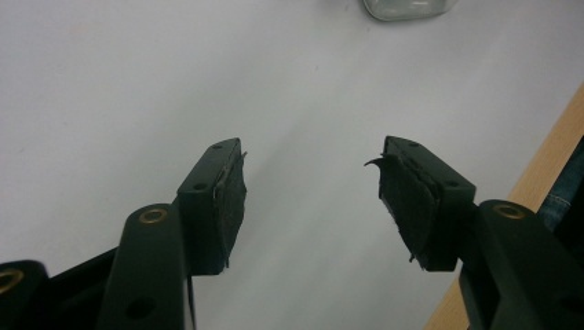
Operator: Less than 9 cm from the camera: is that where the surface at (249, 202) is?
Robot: No
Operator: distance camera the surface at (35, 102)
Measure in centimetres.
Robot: About 18.7 cm from the camera.
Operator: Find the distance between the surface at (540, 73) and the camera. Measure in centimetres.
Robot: About 22.5 cm.
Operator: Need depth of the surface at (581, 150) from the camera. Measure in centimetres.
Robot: Around 28.4 cm.
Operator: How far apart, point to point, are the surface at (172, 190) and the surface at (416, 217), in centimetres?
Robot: I'd say 14.9 cm.
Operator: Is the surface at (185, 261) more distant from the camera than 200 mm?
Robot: No
